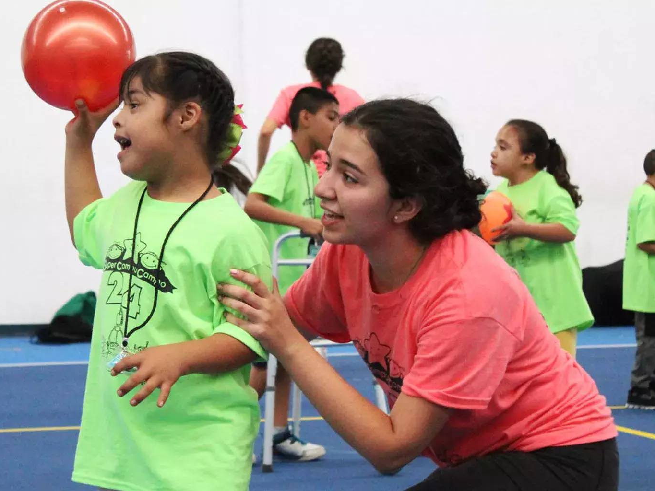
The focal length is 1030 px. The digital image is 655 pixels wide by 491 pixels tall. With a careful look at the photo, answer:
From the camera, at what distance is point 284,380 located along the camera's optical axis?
4.57 metres

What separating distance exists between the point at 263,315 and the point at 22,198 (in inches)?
284

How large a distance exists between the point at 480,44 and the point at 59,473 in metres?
6.75

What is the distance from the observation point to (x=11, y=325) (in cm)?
881

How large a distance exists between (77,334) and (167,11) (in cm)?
290

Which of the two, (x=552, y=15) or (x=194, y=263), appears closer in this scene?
(x=194, y=263)

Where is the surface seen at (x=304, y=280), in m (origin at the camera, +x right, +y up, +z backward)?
(-0.05, -0.08, -2.24)

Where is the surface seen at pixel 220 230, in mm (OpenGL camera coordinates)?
(-227, 31, -2160)

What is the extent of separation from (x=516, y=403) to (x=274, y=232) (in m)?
2.91

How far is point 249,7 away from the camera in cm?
913

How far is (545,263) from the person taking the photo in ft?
16.0

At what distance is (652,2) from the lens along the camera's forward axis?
10085mm

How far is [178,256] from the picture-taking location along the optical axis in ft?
7.04

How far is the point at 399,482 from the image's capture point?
4.06 m

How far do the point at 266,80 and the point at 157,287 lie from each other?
7.18m

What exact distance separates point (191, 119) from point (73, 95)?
389 mm

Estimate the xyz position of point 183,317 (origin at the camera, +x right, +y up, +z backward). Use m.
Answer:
(-0.30, -0.15, -2.12)

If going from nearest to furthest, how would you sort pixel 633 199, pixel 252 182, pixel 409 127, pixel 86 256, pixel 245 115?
pixel 409 127 → pixel 86 256 → pixel 252 182 → pixel 633 199 → pixel 245 115

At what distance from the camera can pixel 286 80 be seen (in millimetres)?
9172

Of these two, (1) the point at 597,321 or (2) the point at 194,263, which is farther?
(1) the point at 597,321

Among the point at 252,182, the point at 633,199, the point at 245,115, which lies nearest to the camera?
the point at 252,182

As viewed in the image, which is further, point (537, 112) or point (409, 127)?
point (537, 112)

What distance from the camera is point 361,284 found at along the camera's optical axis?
2122 millimetres
